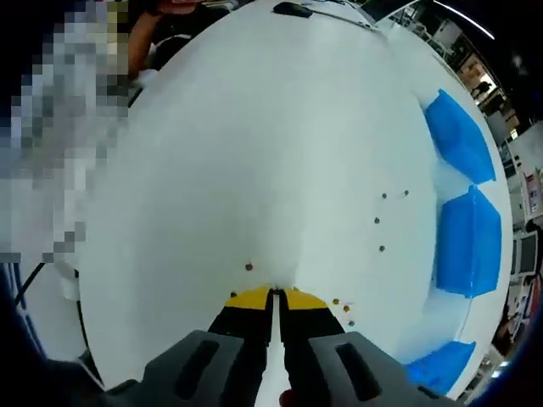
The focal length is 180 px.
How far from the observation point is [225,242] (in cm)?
12.8

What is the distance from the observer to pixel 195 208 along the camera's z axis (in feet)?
0.43

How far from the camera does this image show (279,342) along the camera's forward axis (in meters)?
0.11

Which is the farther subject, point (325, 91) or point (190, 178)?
point (325, 91)

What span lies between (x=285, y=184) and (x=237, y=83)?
0.442 feet

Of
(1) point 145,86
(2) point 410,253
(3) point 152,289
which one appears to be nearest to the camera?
(3) point 152,289

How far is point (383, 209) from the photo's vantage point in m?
0.14

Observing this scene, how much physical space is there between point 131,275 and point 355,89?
32.3 cm

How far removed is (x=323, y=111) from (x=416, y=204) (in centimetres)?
13.9

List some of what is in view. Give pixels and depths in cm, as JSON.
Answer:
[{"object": "table", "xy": [254, 153], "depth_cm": 14.7}]

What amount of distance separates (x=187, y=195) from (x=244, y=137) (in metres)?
0.07

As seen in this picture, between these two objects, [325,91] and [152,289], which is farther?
[325,91]

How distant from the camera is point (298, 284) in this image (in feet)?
0.41

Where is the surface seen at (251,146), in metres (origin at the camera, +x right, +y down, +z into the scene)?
(-0.020, -0.050, 0.148)

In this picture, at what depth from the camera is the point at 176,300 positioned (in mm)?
114

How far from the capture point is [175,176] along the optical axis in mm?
137

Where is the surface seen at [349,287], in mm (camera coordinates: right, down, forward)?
(60, 66, 126)

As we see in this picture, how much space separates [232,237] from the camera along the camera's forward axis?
0.13 meters
